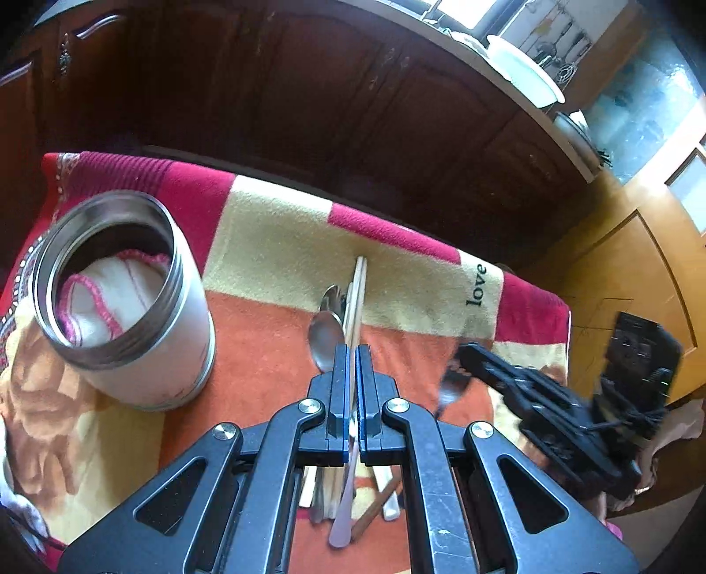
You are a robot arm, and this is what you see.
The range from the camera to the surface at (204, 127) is 74.4 cm.
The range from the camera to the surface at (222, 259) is 21.9 cm.
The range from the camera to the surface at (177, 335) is 10.4 cm.
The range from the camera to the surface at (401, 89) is 63.9 cm.
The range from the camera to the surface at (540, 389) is 16.0 cm.
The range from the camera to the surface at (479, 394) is 28.8 cm.
